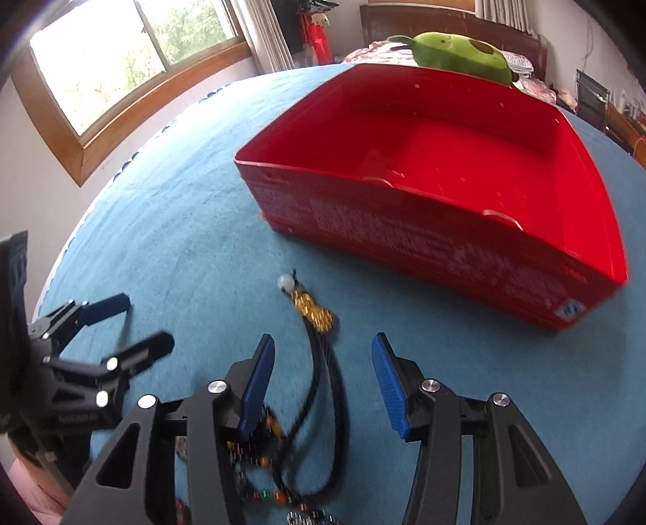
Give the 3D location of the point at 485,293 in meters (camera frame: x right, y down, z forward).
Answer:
(0.092, 0.010, 0.118)

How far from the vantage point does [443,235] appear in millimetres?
103

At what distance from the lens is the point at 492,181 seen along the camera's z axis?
0.565ft

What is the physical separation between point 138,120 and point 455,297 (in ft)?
4.961

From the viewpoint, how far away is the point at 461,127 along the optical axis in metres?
0.217

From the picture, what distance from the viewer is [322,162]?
220mm

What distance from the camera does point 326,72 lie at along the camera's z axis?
41.6 centimetres

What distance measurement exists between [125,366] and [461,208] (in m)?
0.185

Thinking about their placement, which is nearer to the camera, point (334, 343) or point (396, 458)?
point (396, 458)

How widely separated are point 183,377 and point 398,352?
143mm

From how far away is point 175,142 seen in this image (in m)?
0.379

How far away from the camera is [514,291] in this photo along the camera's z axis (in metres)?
0.102

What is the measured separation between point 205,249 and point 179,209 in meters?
0.091

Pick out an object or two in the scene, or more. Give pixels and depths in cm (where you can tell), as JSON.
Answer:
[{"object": "red open box", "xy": [452, 194], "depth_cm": 17.3}, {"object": "white bead", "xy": [286, 282], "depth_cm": 15.4}, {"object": "green plush toy", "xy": [460, 53]}, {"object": "window", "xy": [133, 69]}]

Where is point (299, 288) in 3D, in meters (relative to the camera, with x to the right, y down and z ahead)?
(-0.014, 0.008, 0.152)

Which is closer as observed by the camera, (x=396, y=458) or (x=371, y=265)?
(x=396, y=458)

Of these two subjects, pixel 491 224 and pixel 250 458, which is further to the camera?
pixel 250 458

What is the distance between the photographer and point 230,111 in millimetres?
385
